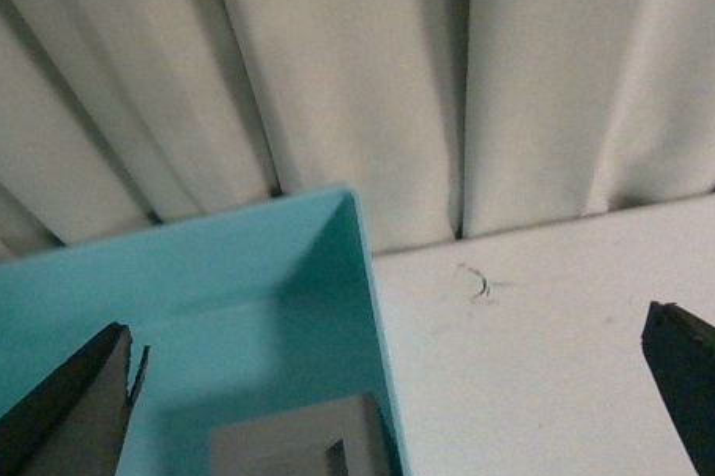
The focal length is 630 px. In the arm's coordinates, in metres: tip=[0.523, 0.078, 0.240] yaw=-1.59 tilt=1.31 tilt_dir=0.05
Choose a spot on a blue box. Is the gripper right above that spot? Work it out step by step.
Blue box: pixel (251, 301)
Where the gripper would land: below the image
Offset right in the image ≈ -0.129 m
Offset up in the image ≈ 0.215 m
Image right, in the arm's axes = (cos(yaw), sin(yaw)) = (cos(-1.59), sin(-1.59)) = (-0.019, -1.000)
Image up, in the arm's axes = (-sin(yaw), cos(yaw)) = (1.000, -0.019)
Move = offset right × image right + offset up × image up = -0.129 × (-0.019, -1.000) + 0.215 × (1.000, -0.019) = (0.217, 0.125) m
Goal = tip + move = (0.523, 0.078) + (0.217, 0.125) = (0.740, 0.203) m
Distance to move = √(0.217² + 0.125²) = 0.250 m
Lined up (within 0.02 m)? 0.250 ≥ 0.02, so no
